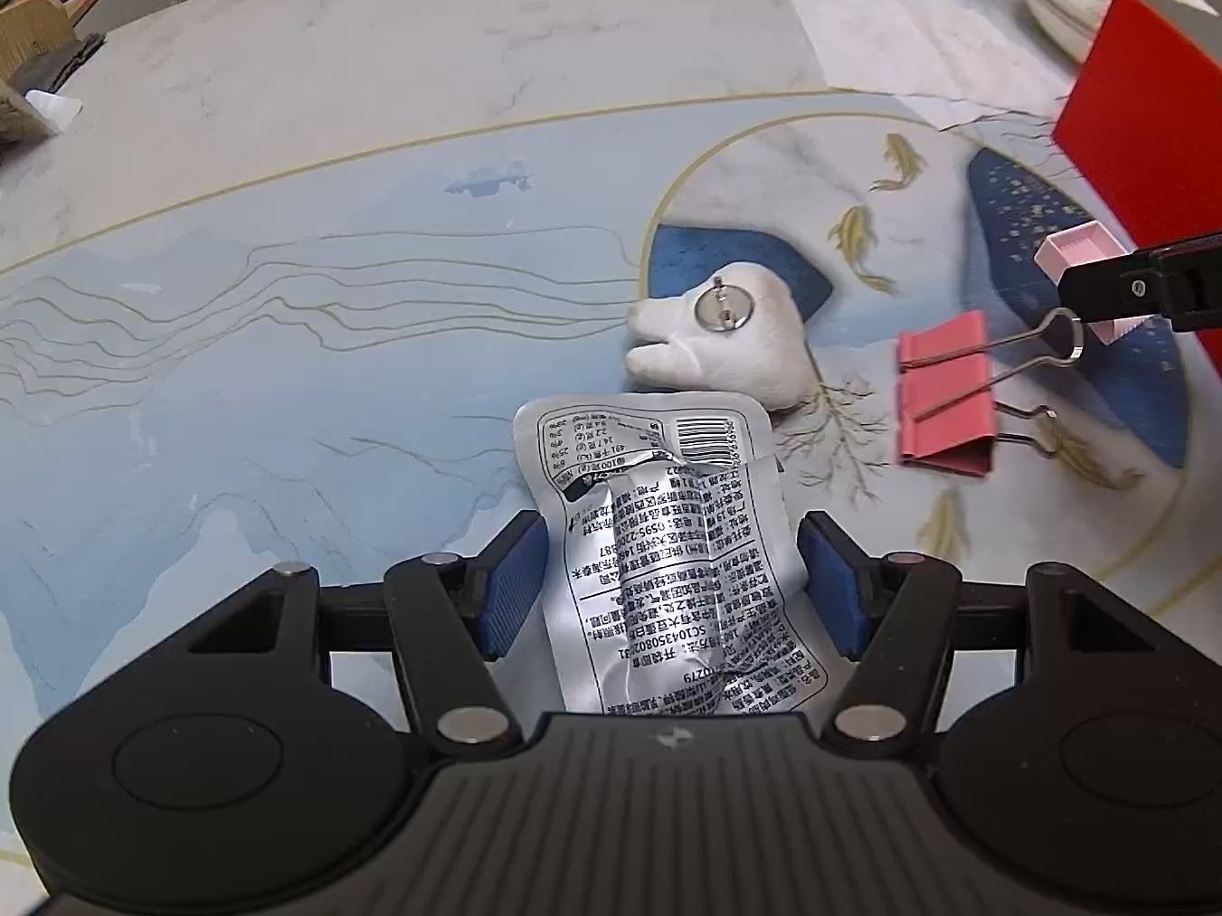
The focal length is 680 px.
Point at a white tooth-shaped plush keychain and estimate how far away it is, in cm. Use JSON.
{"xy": [733, 334], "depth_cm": 19.9}
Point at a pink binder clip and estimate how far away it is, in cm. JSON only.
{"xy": [949, 419], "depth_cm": 20.5}
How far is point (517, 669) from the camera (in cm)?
16.4
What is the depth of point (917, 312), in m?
0.25
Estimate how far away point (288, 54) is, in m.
0.34
